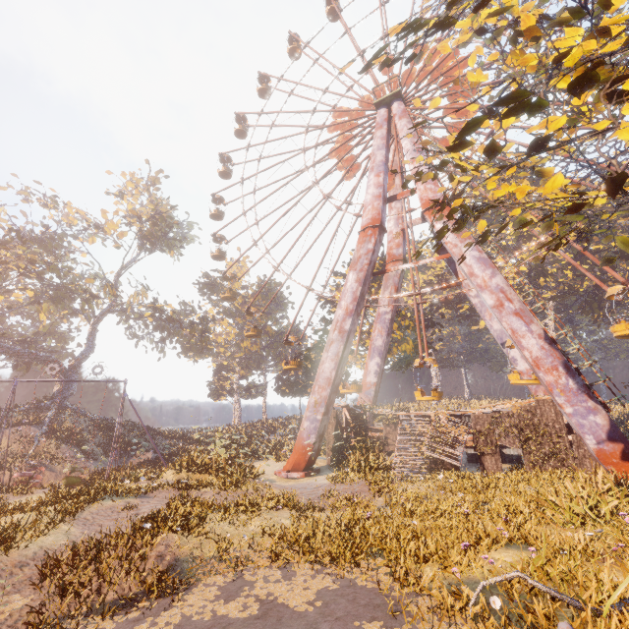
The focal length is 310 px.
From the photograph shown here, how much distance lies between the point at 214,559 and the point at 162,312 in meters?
33.3

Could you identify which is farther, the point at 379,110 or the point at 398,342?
the point at 398,342

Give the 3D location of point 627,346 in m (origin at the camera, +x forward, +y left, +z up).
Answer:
(62.78, -62.49, -6.38)

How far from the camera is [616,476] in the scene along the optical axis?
10742 mm

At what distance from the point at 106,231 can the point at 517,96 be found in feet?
138

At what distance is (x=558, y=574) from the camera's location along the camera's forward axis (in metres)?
5.93

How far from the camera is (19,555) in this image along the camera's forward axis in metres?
8.00

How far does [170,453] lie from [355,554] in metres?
26.3

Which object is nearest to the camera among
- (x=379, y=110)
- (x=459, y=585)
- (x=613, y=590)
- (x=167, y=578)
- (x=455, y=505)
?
(x=613, y=590)

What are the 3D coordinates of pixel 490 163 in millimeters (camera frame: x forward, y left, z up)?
(9344, -5241, 4482)

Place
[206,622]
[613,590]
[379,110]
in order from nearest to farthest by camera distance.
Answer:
1. [613,590]
2. [206,622]
3. [379,110]

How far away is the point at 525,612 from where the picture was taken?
5.45 metres

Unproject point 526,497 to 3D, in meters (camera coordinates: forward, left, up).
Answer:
(11.48, -7.73, -6.69)

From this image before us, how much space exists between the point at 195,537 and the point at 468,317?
165ft

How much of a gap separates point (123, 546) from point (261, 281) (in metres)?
51.5

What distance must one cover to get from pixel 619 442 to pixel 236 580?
14.4 m

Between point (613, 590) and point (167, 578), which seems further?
point (167, 578)

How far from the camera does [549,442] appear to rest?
49.8 feet

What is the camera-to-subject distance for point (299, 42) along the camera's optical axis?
125ft

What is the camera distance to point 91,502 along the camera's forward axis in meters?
12.2

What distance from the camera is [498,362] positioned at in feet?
243

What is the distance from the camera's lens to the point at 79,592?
6688 millimetres

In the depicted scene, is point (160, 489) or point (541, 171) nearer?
point (541, 171)
